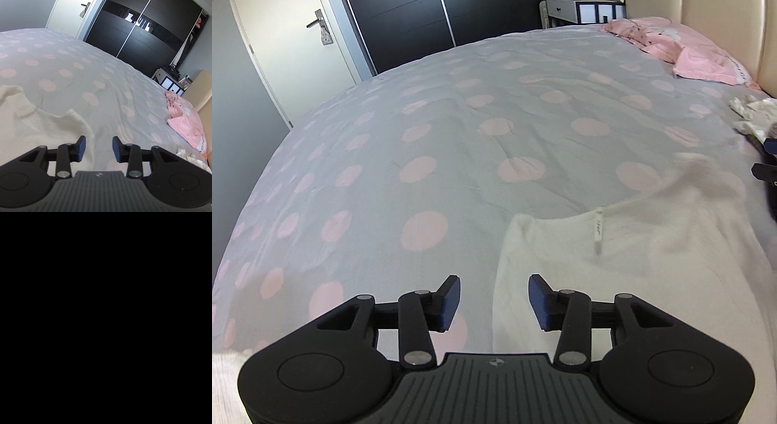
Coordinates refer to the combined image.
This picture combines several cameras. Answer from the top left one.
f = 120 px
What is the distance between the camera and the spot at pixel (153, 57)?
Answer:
194 cm
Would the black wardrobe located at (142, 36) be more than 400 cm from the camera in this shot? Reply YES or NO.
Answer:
NO
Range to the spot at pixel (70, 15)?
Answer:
180 cm
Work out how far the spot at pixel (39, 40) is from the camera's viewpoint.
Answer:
73 cm
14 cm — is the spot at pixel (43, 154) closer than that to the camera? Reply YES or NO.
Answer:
YES
